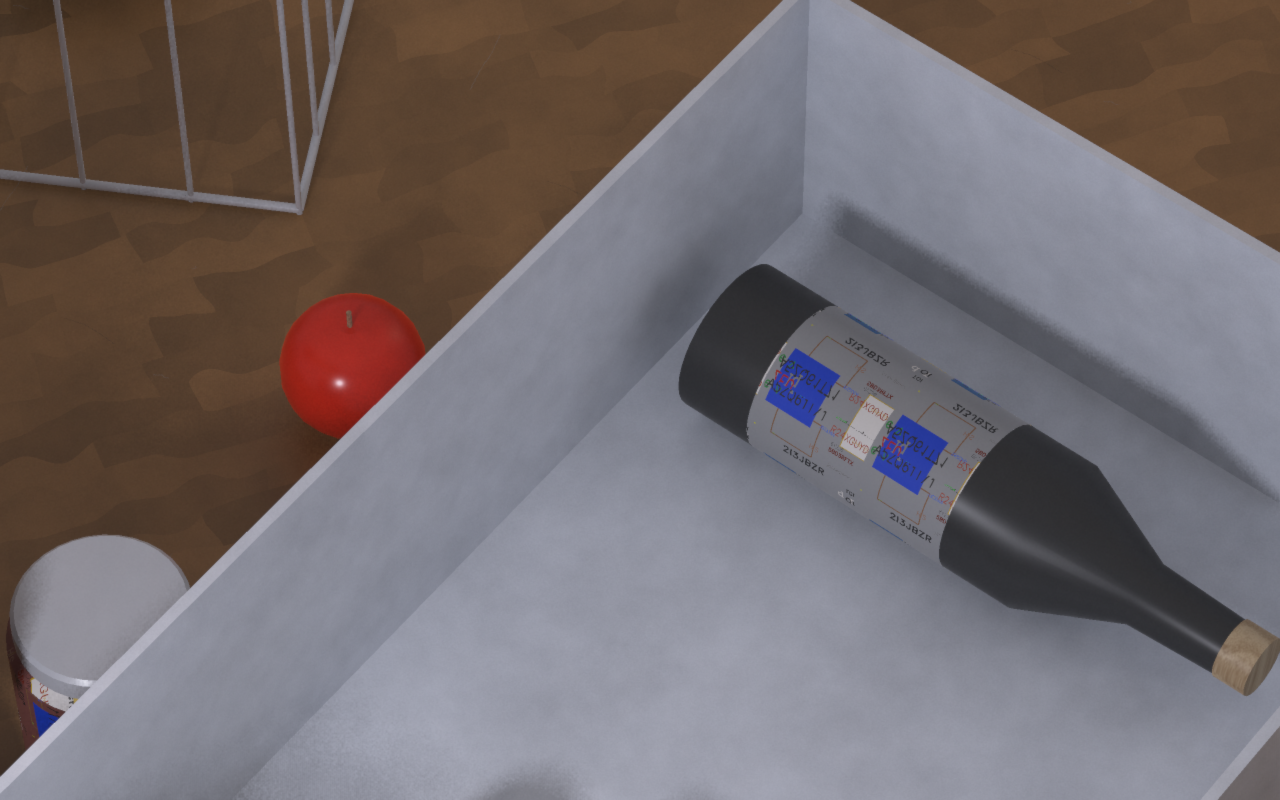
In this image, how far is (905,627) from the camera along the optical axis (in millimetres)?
2372

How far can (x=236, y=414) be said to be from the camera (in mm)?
2449

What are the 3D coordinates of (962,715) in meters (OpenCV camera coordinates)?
(0.146, 0.143, 2.344)

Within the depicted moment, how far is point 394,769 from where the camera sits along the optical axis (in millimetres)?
2329

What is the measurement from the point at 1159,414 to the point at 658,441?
235mm

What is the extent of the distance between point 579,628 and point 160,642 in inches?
10.33

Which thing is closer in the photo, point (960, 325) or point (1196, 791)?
point (1196, 791)

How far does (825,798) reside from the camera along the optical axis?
2318mm

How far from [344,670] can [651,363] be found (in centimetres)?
22.5

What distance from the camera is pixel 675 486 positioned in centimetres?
241.9

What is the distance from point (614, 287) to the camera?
2374 millimetres

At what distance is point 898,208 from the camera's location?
245.5 cm

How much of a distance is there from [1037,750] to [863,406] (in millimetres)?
175

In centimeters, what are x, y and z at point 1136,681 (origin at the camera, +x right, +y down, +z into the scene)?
(22.5, 12.8, 235.4)

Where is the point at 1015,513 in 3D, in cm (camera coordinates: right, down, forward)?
(16.8, 5.1, 232.3)

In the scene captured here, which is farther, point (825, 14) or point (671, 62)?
point (671, 62)

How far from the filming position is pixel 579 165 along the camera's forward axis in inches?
99.85

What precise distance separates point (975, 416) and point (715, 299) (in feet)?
0.60

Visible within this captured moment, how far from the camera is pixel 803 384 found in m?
2.37

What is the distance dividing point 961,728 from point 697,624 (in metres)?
0.13
